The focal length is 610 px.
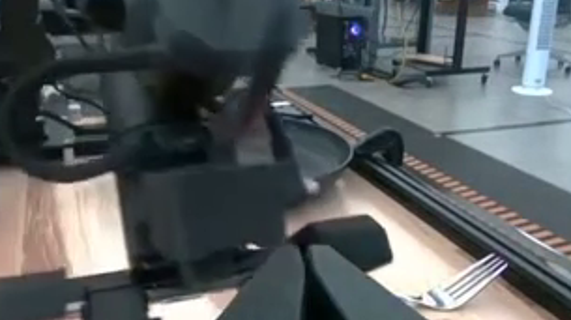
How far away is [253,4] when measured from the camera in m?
0.235

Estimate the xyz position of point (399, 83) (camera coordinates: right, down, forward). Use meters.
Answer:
(0.890, -0.602, 4.872)

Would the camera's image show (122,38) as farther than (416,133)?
No

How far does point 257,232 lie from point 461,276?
0.939ft

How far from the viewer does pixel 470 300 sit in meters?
0.448

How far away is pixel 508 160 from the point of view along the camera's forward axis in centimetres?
326.0

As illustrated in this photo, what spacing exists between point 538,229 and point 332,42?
2958 millimetres

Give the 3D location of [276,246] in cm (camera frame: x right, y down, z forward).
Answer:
(-0.4, 3.4, 23.6)

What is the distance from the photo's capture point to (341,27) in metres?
5.028

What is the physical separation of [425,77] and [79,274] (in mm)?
4703

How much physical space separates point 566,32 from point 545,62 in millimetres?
1706

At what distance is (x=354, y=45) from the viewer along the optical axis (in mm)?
5034

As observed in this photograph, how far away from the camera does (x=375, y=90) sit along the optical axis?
4638mm

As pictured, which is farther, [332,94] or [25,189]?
[332,94]

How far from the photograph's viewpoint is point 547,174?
10.031ft

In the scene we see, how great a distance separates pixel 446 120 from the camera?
12.969 feet

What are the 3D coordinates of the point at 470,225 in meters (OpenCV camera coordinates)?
(0.157, 0.056, 0.527)

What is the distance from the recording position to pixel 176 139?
0.258m

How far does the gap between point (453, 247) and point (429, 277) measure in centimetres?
6.0

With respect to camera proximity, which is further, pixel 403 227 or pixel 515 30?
pixel 515 30

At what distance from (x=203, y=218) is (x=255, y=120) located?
0.050 m

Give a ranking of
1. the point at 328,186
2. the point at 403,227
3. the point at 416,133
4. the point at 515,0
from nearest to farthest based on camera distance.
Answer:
the point at 403,227, the point at 328,186, the point at 416,133, the point at 515,0

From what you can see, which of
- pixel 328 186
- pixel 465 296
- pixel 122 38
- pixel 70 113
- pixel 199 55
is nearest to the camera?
pixel 199 55
